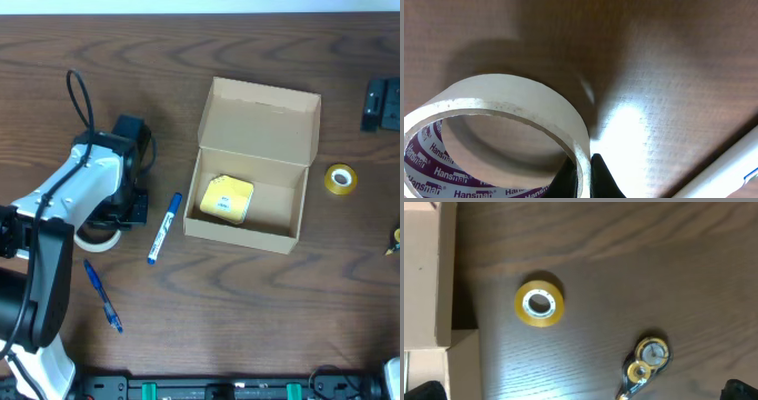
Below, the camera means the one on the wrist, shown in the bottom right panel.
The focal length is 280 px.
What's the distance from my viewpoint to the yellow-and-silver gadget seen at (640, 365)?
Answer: 34.6 cm
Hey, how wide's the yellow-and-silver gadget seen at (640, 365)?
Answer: 4.1 cm
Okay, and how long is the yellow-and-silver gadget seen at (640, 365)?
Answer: 8.1 cm
